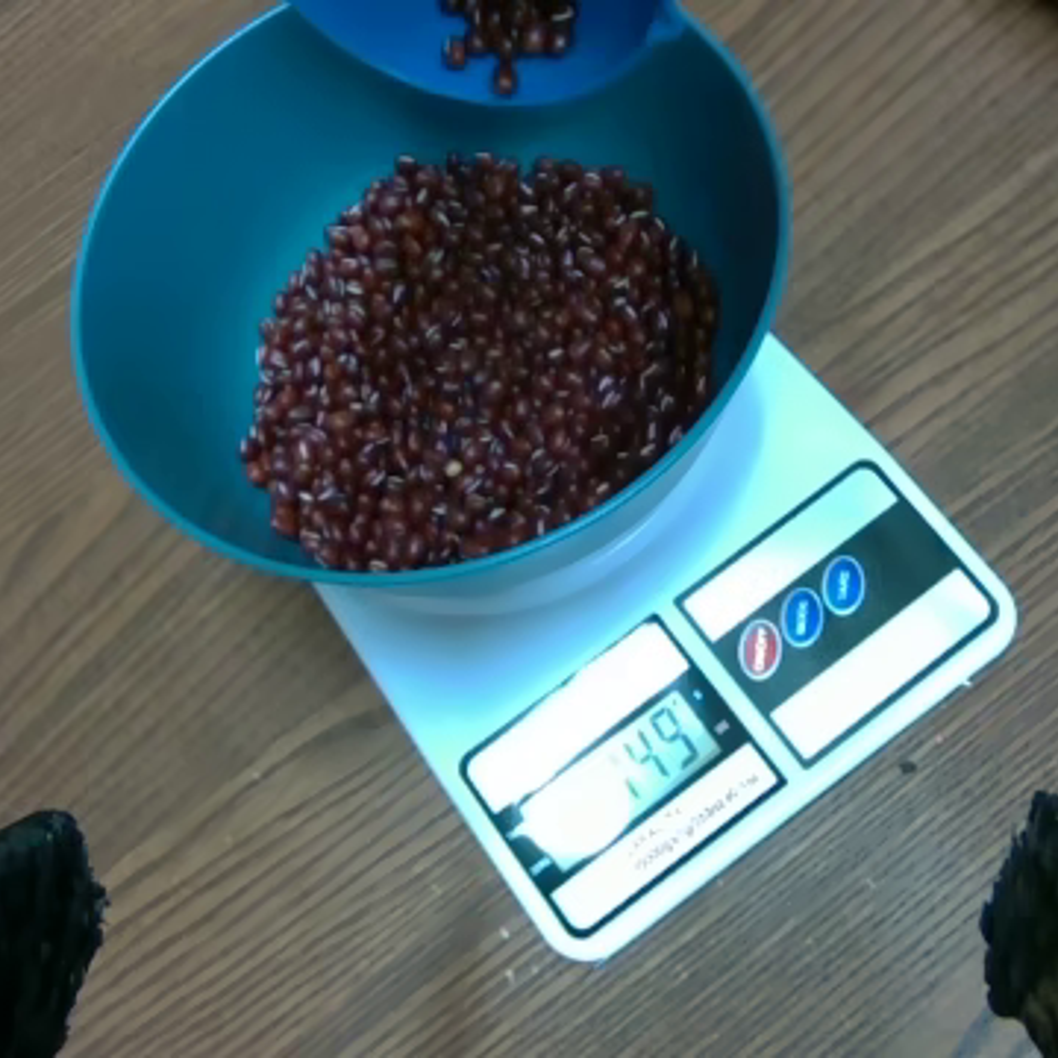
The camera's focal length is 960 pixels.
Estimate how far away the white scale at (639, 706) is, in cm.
26.1
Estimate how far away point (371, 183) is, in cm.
28.4
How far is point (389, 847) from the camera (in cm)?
27.1
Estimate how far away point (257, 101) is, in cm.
25.5
